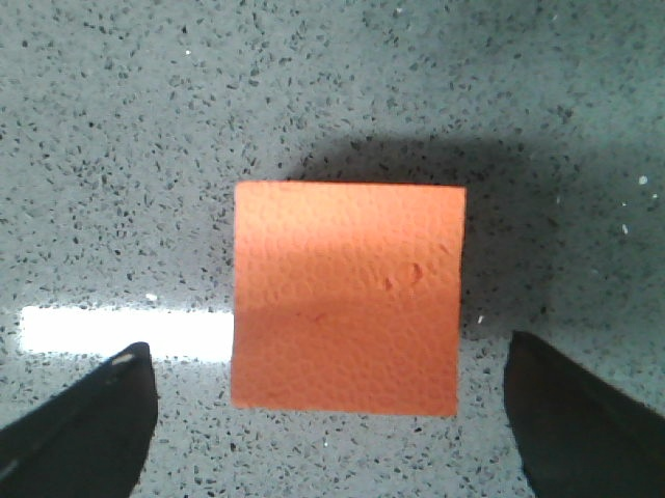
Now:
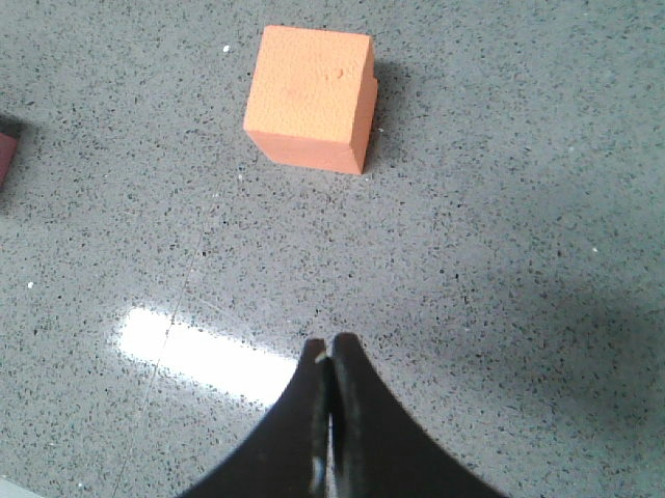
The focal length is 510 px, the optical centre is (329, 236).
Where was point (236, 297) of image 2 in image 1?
out of view
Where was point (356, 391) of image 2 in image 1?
on the gripper
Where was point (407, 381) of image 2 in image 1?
out of view
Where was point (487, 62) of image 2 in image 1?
[56, 167]
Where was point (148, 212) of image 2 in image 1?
out of view
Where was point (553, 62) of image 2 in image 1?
[156, 148]
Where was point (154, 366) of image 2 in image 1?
out of view
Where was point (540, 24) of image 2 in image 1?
[121, 85]
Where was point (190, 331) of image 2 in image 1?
out of view
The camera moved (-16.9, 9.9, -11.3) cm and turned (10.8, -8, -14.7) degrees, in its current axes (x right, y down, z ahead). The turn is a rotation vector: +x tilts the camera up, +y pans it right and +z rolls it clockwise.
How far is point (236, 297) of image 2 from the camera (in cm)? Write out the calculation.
In image 1: out of view, so can't triangulate
Depth ≈ 32.5 cm
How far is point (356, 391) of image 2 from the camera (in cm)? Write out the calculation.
In image 1: it moves with the camera, so can't triangulate
Depth ≈ 8.7 cm
